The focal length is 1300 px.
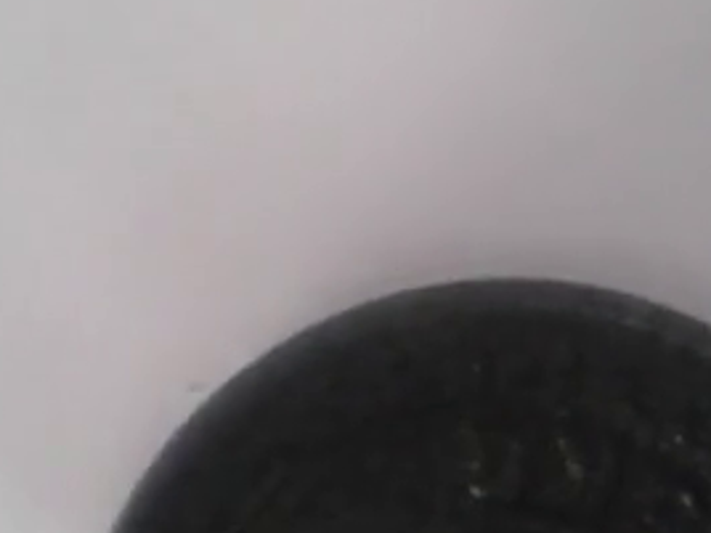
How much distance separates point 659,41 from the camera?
15.3cm

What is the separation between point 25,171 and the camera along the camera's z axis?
0.549 feet

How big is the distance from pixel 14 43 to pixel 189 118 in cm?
2.4

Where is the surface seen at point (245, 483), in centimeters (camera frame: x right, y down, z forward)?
(-1.2, 2.3, 13.8)

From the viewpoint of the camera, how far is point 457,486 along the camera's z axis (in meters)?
0.135

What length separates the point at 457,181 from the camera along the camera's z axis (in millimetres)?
157

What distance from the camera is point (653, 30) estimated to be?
15.3cm

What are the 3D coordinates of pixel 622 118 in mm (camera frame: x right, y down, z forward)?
(32, -18, 154)

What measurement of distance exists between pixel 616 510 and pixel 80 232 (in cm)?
7.6

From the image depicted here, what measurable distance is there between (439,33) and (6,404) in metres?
0.071

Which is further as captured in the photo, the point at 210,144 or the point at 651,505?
the point at 210,144

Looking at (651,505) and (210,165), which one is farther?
(210,165)

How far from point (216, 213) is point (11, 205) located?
2.6 cm

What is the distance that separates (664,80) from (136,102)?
0.064 metres

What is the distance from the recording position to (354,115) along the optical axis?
0.160m

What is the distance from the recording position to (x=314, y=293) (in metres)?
0.160

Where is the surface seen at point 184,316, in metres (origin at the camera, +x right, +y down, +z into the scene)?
(-0.021, 0.006, 0.163)

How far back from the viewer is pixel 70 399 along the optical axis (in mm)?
166

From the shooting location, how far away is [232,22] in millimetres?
163
